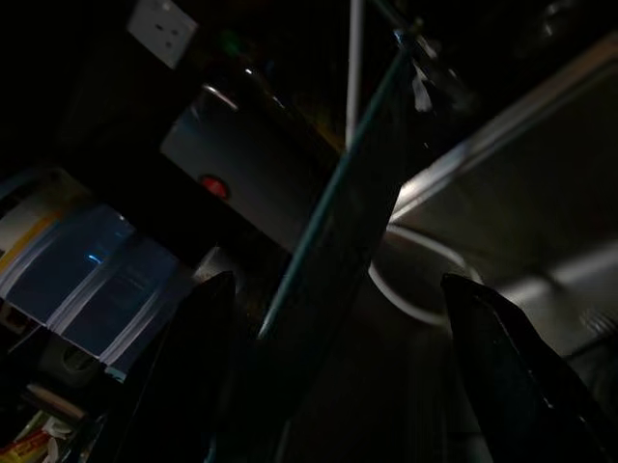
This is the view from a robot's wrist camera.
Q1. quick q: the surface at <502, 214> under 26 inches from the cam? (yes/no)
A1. Yes

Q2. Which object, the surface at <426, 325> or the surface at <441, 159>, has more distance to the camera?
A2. The surface at <426, 325>

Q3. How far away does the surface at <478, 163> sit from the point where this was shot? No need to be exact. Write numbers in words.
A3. Sixteen inches

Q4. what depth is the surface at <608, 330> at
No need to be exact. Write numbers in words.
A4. Fifteen inches

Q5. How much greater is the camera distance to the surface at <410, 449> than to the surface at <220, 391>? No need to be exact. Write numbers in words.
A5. Thirteen inches

